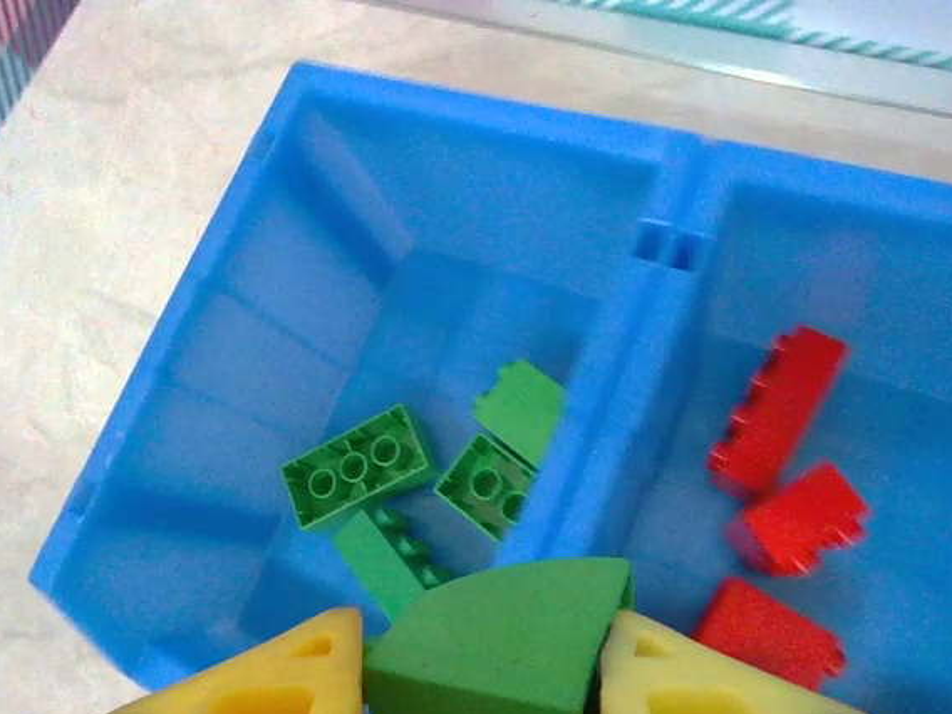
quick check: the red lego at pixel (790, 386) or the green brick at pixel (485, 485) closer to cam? The red lego.
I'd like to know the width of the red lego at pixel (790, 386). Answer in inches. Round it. ~1 in.
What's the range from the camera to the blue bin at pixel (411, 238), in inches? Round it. ~13 in.
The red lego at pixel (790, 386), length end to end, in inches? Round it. ~3 in.
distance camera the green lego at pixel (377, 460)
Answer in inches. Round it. ~11 in.
